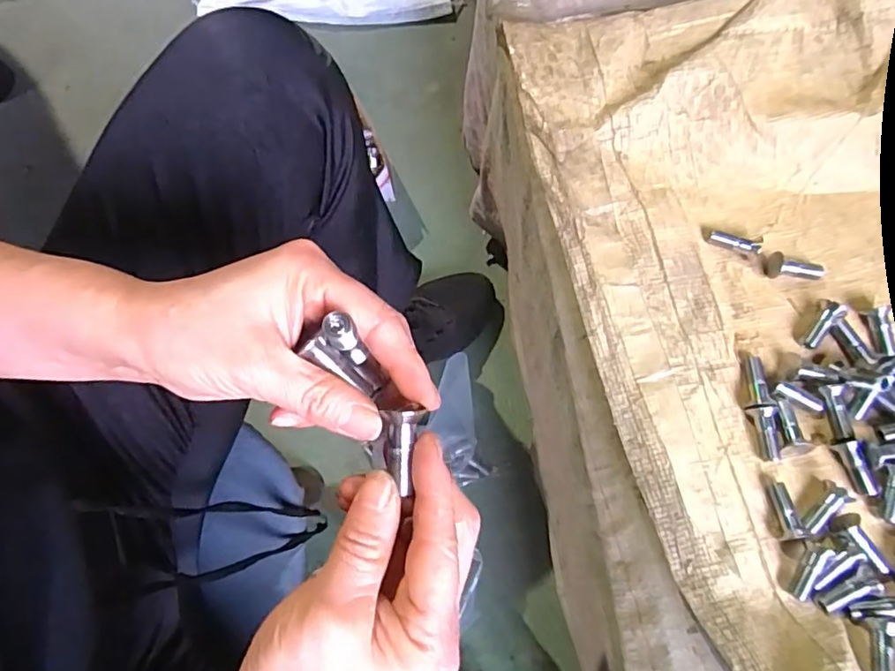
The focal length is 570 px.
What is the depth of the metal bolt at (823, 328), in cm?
39.8
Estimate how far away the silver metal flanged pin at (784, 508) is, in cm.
35.8
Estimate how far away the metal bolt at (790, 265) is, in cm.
41.3
